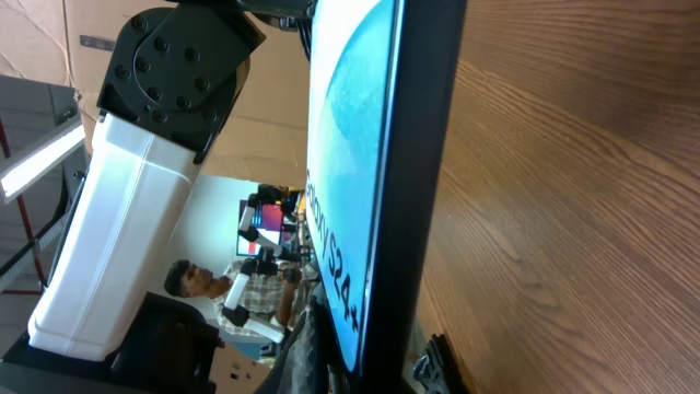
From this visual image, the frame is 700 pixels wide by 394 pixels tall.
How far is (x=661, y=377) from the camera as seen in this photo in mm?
250

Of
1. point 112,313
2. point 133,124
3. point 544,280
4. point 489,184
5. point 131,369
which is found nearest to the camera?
point 133,124

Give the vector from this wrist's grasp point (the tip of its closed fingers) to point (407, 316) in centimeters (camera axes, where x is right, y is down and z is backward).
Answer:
(1.0, -1.6, 3.9)

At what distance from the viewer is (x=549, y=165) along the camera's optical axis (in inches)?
14.83

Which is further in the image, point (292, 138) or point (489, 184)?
point (292, 138)

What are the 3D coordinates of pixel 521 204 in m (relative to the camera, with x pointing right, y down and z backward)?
(0.203, 0.010, -0.412)

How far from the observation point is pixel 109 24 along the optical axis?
0.607 metres

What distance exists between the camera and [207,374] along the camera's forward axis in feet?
1.009

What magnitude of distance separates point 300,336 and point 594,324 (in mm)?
330

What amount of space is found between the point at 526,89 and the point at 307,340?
0.450 metres

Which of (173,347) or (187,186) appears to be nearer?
(187,186)

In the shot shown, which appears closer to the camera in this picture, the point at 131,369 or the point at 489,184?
the point at 131,369

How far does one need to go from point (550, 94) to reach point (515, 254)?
18.3 cm

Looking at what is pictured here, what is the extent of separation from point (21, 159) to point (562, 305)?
8.551ft

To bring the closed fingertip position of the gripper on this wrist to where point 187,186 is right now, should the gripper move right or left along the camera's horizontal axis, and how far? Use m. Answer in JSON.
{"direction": "left", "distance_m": 0.096}

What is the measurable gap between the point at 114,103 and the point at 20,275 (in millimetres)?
3549

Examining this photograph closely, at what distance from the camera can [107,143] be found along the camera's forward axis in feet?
0.639

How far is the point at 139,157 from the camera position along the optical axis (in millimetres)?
199

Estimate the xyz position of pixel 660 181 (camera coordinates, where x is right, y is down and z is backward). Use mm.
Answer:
(238, -11, -267)

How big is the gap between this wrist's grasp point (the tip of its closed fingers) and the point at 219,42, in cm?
15.3

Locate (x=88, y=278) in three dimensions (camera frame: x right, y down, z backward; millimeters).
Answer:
(-165, 53, -224)

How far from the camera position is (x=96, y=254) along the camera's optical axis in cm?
21.9

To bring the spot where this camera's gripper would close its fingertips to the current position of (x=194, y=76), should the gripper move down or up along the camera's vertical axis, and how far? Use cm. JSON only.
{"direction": "up", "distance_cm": 9.6}

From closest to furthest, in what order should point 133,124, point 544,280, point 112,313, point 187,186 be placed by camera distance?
point 133,124
point 187,186
point 112,313
point 544,280

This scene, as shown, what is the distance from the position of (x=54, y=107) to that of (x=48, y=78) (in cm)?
239.4

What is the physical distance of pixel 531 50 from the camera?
428 millimetres

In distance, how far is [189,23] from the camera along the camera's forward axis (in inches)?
6.80
